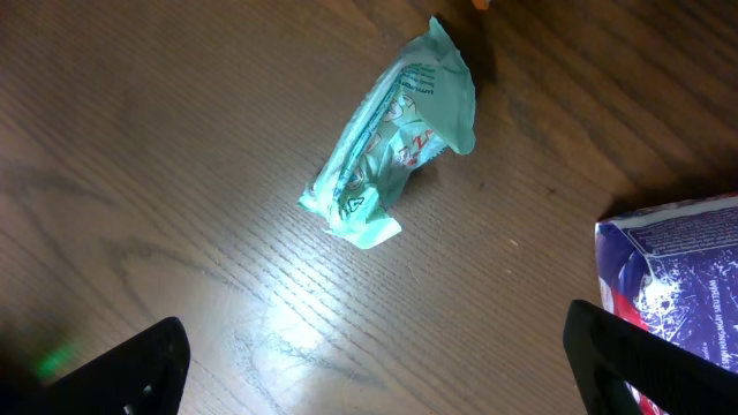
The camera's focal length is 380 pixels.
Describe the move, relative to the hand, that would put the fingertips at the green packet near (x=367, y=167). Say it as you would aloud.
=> Right: zero centimetres / up: one centimetre / forward: ten centimetres.
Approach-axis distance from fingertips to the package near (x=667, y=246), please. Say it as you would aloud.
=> Seven centimetres.
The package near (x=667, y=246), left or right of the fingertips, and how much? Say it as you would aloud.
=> Right: thirteen centimetres.
